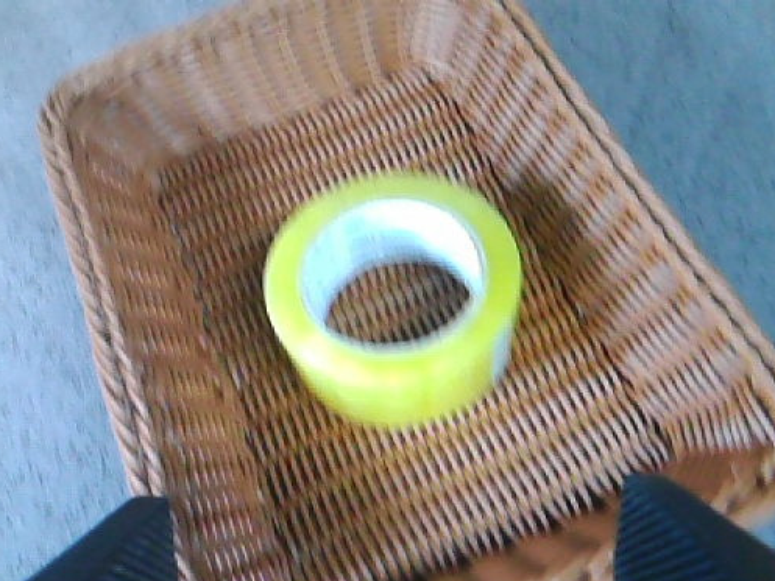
Ignore everything else; how wide is the tape (inches)? approx. 4.1 in
